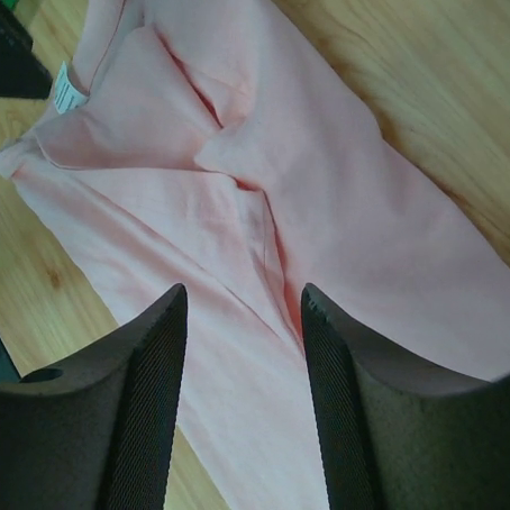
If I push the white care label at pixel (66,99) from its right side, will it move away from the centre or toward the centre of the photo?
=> away from the centre
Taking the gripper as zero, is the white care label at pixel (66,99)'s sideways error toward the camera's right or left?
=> left
